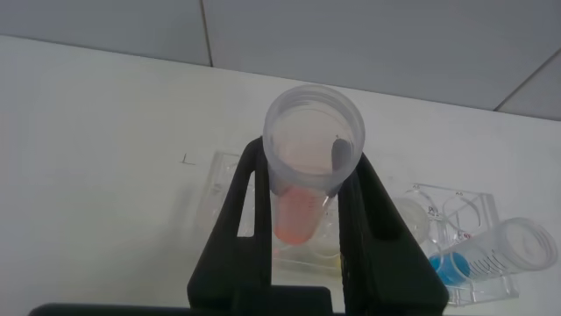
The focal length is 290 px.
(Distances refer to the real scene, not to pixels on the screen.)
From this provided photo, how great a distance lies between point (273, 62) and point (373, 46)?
0.418ft

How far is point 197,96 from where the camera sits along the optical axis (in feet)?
1.215

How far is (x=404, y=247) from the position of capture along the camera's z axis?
78 millimetres

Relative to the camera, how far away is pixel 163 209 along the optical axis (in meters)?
0.289

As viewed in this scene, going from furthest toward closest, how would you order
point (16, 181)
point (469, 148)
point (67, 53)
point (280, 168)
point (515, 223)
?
point (67, 53), point (469, 148), point (16, 181), point (515, 223), point (280, 168)

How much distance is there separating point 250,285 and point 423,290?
0.136 ft

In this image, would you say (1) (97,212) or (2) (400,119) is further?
(2) (400,119)

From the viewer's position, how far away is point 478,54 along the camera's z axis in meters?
0.326

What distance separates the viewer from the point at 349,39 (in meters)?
0.335

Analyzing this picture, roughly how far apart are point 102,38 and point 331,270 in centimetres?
41.2

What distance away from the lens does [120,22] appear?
1.179 feet

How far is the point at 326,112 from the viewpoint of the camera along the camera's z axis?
0.357 feet

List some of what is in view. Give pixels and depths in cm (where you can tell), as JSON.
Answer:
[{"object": "clear rack", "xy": [223, 190]}, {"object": "blue-liquid tube", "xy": [470, 262], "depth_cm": 19.9}]

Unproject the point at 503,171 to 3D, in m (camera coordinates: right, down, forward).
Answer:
(0.270, 0.013, 0.338)

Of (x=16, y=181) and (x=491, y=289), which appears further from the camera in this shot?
(x=16, y=181)

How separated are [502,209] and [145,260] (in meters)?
0.378

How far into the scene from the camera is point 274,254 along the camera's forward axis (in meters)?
0.270

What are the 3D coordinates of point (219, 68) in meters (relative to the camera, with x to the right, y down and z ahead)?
(-0.082, -0.129, 0.398)
